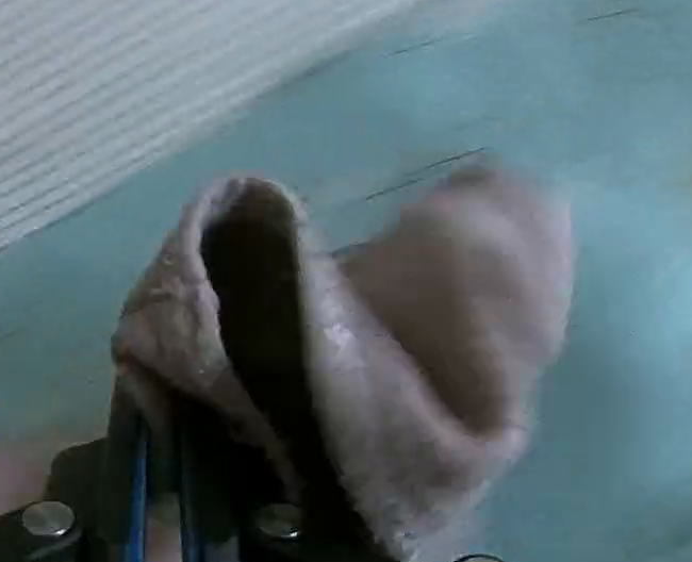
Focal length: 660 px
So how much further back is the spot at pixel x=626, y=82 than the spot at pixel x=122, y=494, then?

15.4 centimeters

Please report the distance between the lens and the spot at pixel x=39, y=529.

6.9 centimeters

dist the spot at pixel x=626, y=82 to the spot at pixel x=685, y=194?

5.9 centimeters

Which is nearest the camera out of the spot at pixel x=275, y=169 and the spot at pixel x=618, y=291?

the spot at pixel x=618, y=291

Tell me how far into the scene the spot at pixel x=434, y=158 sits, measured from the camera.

25.5 centimeters

